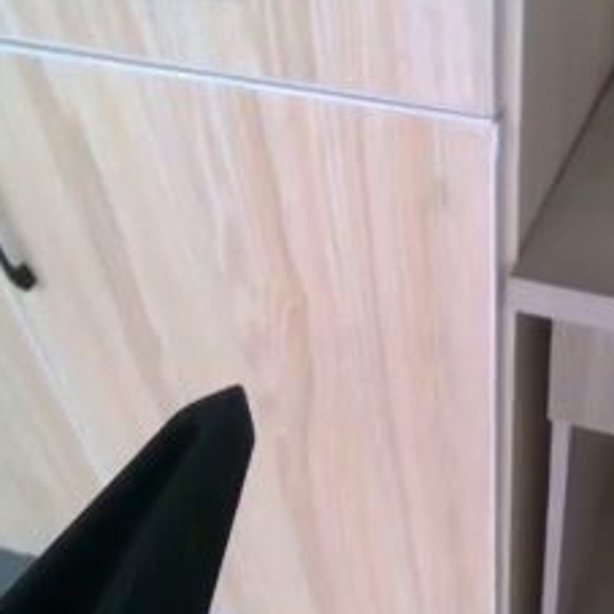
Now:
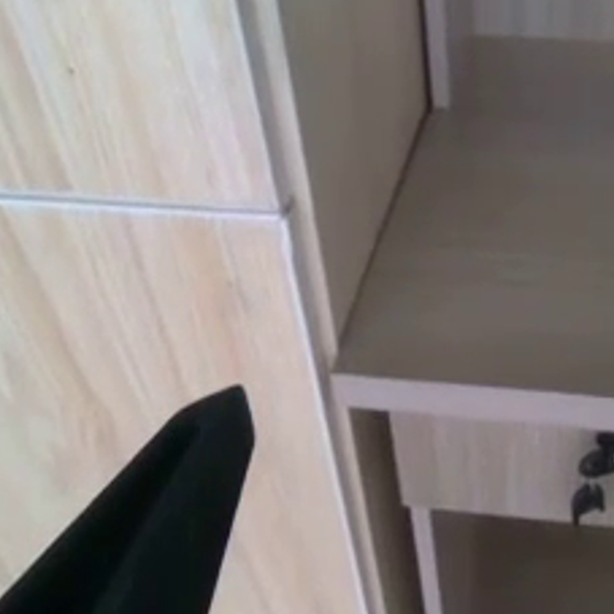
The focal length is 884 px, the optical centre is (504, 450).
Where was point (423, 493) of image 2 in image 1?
[568, 407]
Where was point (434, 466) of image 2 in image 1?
[584, 380]
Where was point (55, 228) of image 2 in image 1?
[297, 114]
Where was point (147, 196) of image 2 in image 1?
[381, 92]
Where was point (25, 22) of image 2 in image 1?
out of view
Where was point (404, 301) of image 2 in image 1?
[580, 225]
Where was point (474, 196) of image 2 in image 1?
out of view
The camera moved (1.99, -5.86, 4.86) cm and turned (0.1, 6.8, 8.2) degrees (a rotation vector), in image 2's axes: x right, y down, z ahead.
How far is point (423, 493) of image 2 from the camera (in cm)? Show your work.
Match in image 1: (568, 407)
Lens distortion: small
With the camera's turn undone = (568, 407) rotated by (-0.1, -6.8, -8.2) degrees = (457, 407)
Parallax in y = 407 - 493 = -86 px
Pixels from centre = 407 - 450 = -43 px
Depth = (focal length * move down - pixels from centre * move ahead) / parallax = (884 * (-5.86) - (-43) * 4.86) / (-86) = (-5180.24 - (-208.98)) / (-86) = -4971.26 / (-86) = 57.8 cm
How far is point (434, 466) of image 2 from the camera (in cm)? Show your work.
Match in image 1: (584, 380)
Lens distortion: small
With the camera's turn undone = (584, 380) rotated by (-0.1, -6.8, -8.2) degrees = (469, 379)
Parallax in y = 379 - 466 = -87 px
Pixels from centre = 379 - 450 = -71 px
Depth = (focal length * move down - pixels from centre * move ahead) / parallax = (884 * (-5.86) - (-71) * 4.86) / (-87) = (-5180.24 - (-345.06)) / (-87) = -4835.18 / (-87) = 55.6 cm
